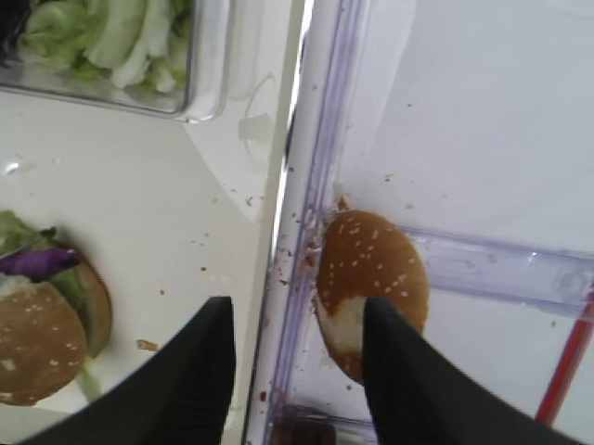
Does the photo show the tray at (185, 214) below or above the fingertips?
Above.

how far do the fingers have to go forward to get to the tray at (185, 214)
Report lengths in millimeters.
137 millimetres.

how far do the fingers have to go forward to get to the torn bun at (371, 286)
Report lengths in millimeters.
65 millimetres.

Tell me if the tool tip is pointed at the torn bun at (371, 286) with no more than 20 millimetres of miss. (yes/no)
No.

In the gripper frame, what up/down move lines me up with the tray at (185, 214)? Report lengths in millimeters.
23 millimetres down.

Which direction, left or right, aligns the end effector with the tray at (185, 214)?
Left.

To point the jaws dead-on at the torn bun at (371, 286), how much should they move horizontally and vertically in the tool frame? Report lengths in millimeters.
31 millimetres right; 26 millimetres down.

